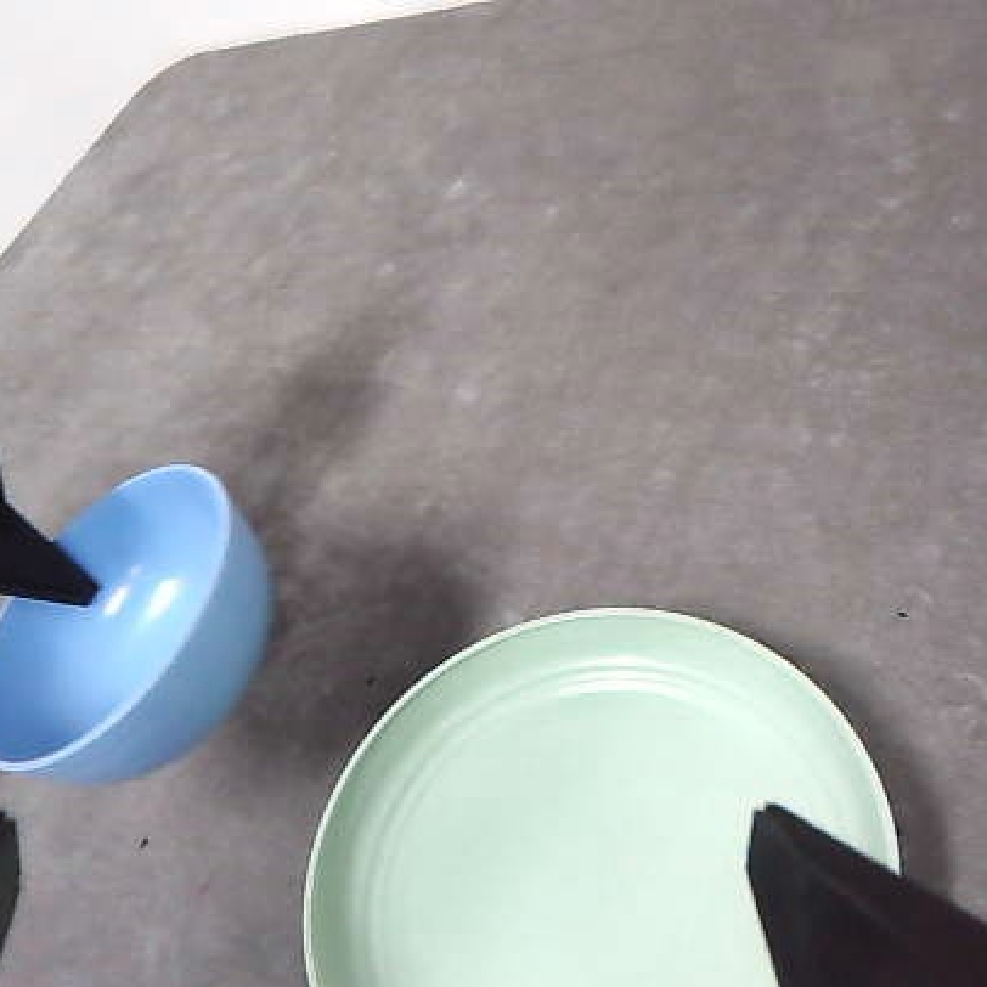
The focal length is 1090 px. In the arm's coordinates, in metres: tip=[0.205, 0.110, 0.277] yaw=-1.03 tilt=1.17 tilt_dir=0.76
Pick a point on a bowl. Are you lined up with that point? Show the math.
Bowl: pixel (125, 621)
Going straight down, the gripper lands: below the image
Error right in the image ≈ -0.222 m
Error up in the image ≈ 0.254 m
Image right, in the arm's axes = (cos(yaw), sin(yaw)) = (cos(-1.03), sin(-1.03)) = (0.515, -0.857)
Image up, in the arm's axes = (-sin(yaw), cos(yaw)) = (0.857, 0.515)
Move = error right × image right + error up × image up = -0.222 × (0.515, -0.857) + 0.254 × (0.857, 0.515) = (0.103, 0.321) m
New position = tip + move = (0.205, 0.110) + (0.103, 0.321) = (0.308, 0.431) m
Distance to move = √(0.103² + 0.321²) = 0.337 m
Lined up (within 0.02 m)? 0.337 ≥ 0.02, so no
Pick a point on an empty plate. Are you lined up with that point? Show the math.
Empty plate: pixel (594, 890)
Going straight down, the gripper lands: below the image
Error right in the image ≈ -0.043 m
Error up in the image ≈ 0.112 m
Image right, in the arm's axes = (cos(yaw), sin(yaw)) = (cos(-1.03), sin(-1.03)) = (0.515, -0.857)
Image up, in the arm's axes = (-sin(yaw), cos(yaw)) = (0.857, 0.515)
Move = error right × image right + error up × image up = -0.043 × (0.515, -0.857) + 0.112 × (0.857, 0.515) = (0.074, 0.095) m
New position = tip + move = (0.205, 0.110) + (0.074, 0.095) = (0.279, 0.205) m
Distance to move = √(0.074² + 0.095²) = 0.120 m
Lined up (within 0.02 m)? 0.120 ≥ 0.02, so no
